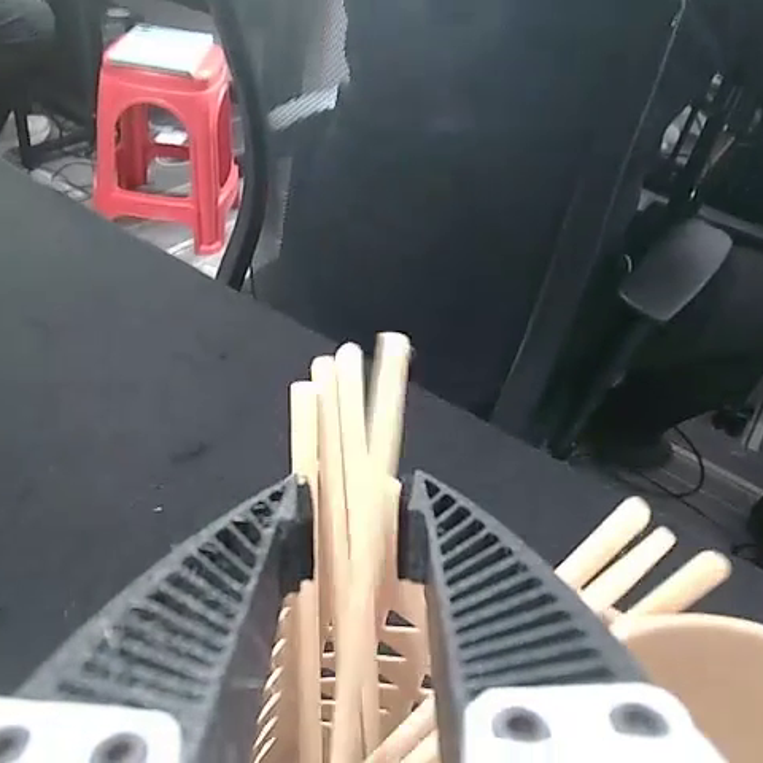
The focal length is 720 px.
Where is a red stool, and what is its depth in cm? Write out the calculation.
Position in the image: (194, 99)
Opposite edges: (97, 149), (231, 149)
Size in the image = 231 - 97 = 134 px
True size: about 28.2 cm
Distance = focal length * true size / size in the image = 720 * 28.2 / 134 = 151.5 cm
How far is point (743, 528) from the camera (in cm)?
134.6
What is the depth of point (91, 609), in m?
0.295
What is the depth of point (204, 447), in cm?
36.1
